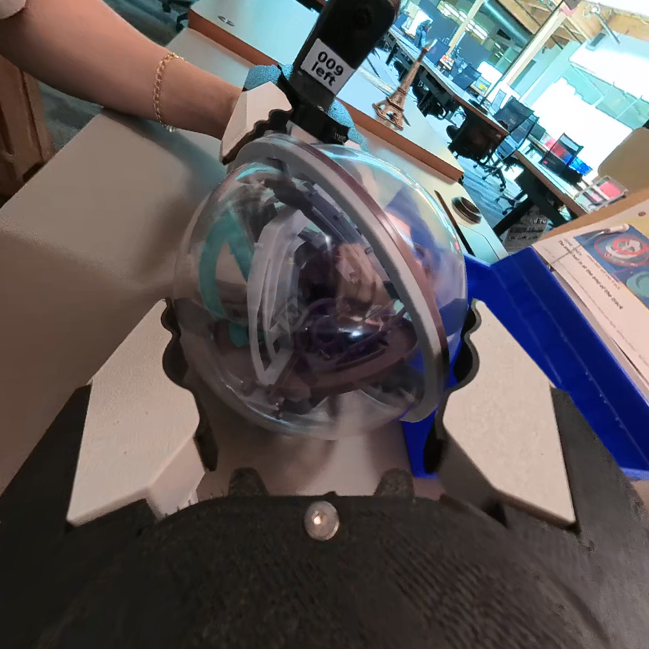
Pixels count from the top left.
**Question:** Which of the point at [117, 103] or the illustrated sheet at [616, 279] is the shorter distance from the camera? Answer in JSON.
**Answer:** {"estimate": "point at [117, 103]"}

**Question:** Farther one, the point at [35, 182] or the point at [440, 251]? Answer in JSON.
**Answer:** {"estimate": "point at [35, 182]"}

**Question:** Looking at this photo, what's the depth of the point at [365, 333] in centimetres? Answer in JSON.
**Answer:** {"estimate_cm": 10.9}

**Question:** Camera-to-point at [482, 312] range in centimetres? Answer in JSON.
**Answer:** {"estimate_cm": 11.2}

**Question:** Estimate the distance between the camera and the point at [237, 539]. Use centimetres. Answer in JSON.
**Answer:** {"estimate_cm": 4.8}

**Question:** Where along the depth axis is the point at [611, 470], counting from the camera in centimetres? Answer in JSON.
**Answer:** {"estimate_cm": 6.3}

